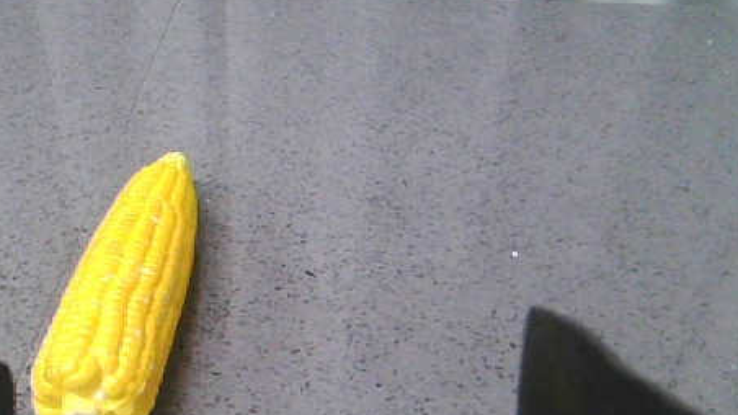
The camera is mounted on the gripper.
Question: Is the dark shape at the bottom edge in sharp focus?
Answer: No, the dark shape at the bottom right is blurry.

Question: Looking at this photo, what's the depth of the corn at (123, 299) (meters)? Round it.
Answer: 0.32 meters

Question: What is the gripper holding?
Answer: The gripper doesn't appear to be holding anything.

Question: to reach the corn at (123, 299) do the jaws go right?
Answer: no

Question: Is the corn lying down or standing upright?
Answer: Lying down

